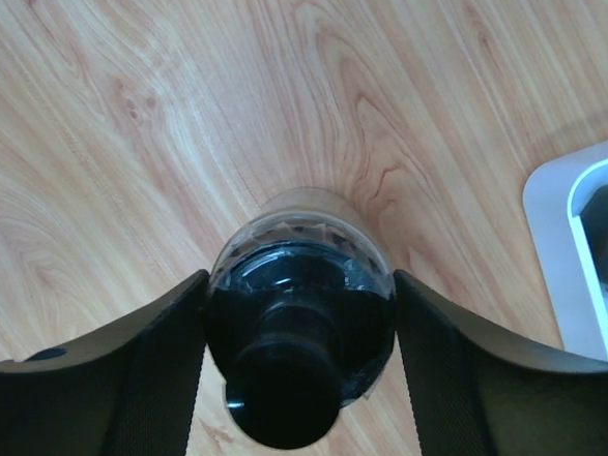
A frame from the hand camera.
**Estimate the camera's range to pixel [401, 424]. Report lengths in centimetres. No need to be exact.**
Pixel [401, 424] sits about 24cm away.

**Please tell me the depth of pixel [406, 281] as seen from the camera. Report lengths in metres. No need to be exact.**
Its depth is about 0.13m.

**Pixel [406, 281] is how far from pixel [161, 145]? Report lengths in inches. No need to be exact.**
I get 6in.

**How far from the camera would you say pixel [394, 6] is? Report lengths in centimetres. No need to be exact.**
Roughly 20cm.

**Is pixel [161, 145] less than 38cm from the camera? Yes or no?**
yes

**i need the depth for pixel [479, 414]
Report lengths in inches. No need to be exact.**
Estimated at 3in.

